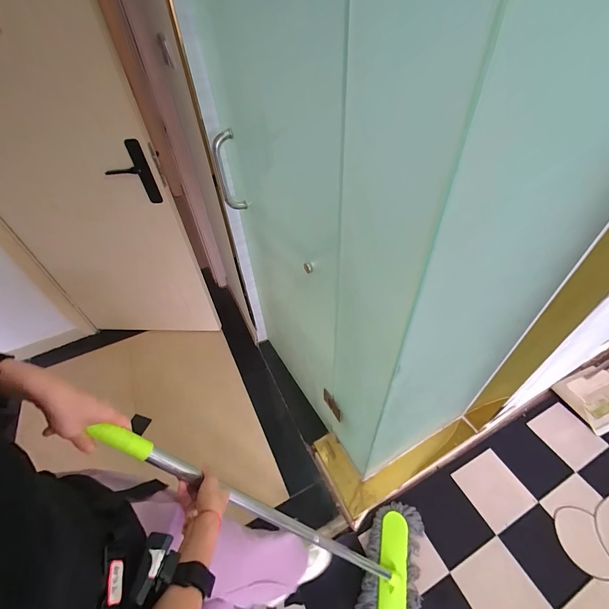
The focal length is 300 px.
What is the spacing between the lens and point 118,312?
1791 millimetres

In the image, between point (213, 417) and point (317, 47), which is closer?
point (317, 47)

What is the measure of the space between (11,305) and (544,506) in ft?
8.764

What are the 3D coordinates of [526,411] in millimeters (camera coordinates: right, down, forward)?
(1018, 489, 1360)

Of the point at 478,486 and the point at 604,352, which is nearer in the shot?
the point at 478,486

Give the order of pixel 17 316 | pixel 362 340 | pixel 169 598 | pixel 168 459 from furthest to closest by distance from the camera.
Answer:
1. pixel 17 316
2. pixel 362 340
3. pixel 168 459
4. pixel 169 598

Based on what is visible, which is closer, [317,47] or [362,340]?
[317,47]

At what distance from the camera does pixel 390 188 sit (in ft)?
1.828

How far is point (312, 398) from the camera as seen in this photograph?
1.476 m

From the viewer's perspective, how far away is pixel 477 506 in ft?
3.733

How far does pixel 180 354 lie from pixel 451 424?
1.421 m

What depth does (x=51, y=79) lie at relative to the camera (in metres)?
0.942

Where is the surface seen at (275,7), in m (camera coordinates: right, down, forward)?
(-0.038, -0.392, 0.391)

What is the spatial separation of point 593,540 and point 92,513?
61.43 inches

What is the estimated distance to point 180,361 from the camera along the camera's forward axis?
1.682 metres

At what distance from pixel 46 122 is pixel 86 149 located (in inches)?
5.30

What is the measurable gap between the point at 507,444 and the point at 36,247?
2387 mm

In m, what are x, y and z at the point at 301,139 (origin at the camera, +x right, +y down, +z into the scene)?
(-0.009, -0.532, 0.957)

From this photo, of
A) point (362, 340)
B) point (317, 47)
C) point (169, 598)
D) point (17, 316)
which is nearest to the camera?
point (169, 598)

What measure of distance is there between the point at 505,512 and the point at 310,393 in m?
0.880

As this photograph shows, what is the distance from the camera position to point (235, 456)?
54.71 inches

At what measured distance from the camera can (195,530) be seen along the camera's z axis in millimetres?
427

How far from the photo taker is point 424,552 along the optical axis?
1.041 metres
